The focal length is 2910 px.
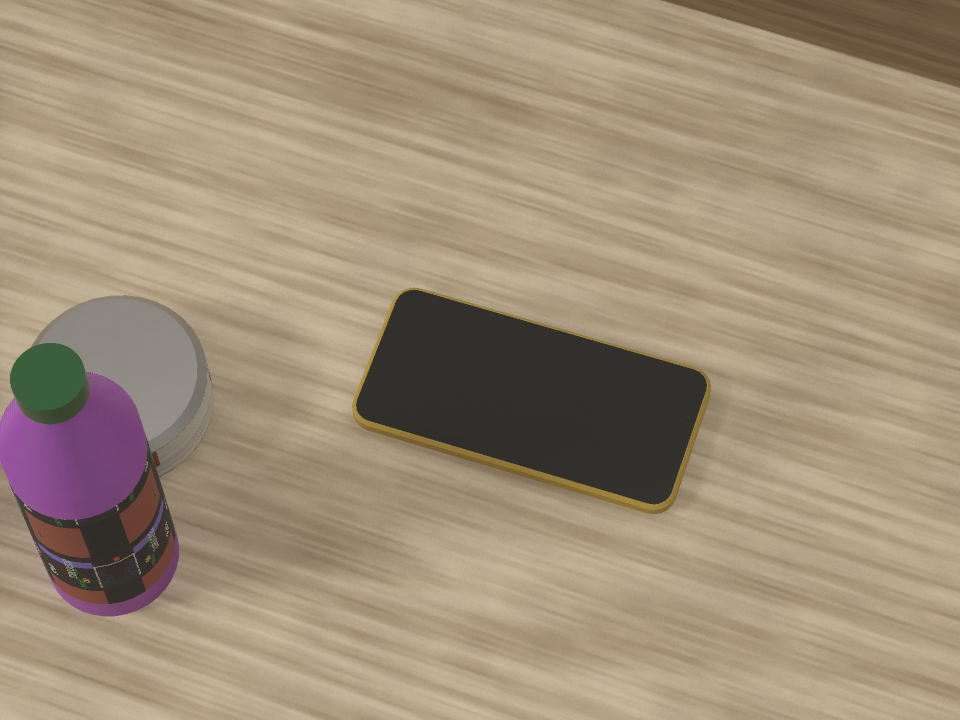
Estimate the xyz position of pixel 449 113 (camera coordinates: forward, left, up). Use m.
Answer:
(1.422, 0.015, 0.120)

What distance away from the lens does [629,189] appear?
4.591 feet

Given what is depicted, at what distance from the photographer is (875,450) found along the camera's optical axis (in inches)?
52.51

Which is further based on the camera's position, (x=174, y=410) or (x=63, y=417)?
(x=174, y=410)

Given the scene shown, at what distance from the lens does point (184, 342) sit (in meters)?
1.33

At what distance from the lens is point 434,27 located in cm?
144.4

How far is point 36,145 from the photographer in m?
1.42

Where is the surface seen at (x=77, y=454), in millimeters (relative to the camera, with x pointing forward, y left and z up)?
(1181, 163, -38)

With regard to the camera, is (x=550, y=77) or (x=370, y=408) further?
(x=550, y=77)

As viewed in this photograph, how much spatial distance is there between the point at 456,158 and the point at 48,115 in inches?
7.96

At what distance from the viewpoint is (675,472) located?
1.32 metres

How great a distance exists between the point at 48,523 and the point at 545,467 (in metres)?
0.24

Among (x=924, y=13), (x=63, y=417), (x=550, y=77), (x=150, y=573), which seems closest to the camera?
(x=63, y=417)

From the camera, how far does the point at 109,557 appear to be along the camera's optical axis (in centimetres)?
125.1

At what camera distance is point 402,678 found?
129.1cm

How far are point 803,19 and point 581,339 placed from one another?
3.576 feet

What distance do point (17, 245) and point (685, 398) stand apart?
0.33m
